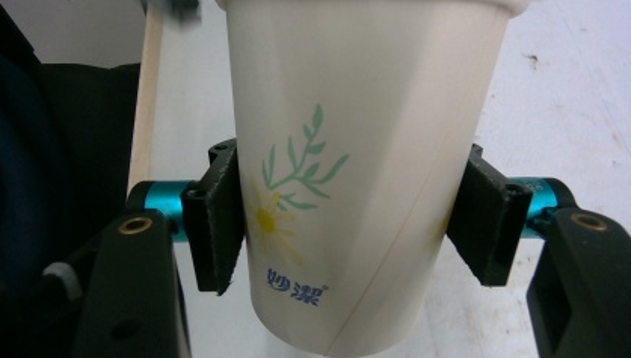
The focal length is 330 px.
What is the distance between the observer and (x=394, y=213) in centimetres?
7.1

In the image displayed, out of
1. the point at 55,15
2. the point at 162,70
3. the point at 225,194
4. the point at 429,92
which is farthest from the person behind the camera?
the point at 55,15

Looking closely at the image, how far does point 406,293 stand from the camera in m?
0.085

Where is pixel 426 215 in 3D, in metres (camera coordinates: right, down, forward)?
(0.025, 0.008, 0.075)

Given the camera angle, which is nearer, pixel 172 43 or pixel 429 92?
pixel 429 92

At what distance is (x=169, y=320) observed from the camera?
0.047 metres

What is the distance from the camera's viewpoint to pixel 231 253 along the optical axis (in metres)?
0.085

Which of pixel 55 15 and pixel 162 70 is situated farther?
pixel 55 15

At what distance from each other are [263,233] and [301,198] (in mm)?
17

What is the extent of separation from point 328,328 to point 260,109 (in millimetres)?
57

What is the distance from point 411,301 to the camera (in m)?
0.088

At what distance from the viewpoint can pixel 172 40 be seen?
0.695 feet

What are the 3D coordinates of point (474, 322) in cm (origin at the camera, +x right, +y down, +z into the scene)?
(8.1, 7.3, 16.6)

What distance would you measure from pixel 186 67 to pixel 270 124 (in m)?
0.166

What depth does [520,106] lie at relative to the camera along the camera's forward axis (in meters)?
0.217

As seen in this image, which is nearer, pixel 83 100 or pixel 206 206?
pixel 206 206

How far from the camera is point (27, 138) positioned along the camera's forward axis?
24.5 centimetres

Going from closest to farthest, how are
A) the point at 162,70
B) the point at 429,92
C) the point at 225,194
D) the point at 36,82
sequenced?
the point at 429,92 → the point at 225,194 → the point at 162,70 → the point at 36,82

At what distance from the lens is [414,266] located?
0.081 m

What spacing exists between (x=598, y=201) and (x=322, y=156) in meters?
0.215

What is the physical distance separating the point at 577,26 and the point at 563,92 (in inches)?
2.73

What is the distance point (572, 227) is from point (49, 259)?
0.290 metres

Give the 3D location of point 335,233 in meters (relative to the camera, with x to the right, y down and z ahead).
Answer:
(0.004, 0.012, 0.072)
